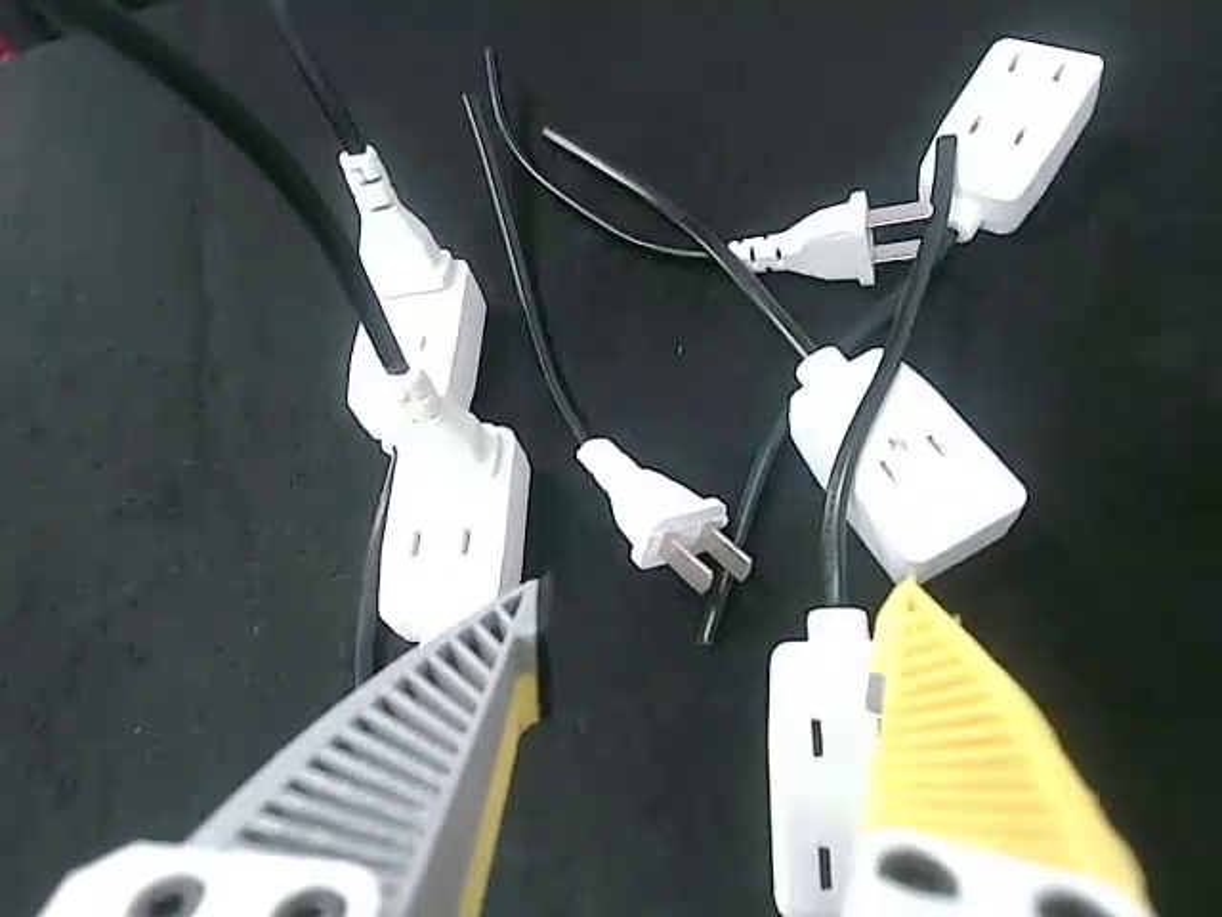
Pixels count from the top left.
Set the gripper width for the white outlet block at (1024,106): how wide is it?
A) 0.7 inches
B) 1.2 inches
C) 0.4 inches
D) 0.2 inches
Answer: B
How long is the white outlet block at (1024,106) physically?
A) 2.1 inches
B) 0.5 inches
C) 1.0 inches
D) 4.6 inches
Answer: A
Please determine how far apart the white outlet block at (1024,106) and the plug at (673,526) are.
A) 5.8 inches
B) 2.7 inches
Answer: A
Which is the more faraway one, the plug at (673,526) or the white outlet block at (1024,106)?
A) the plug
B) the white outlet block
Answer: B
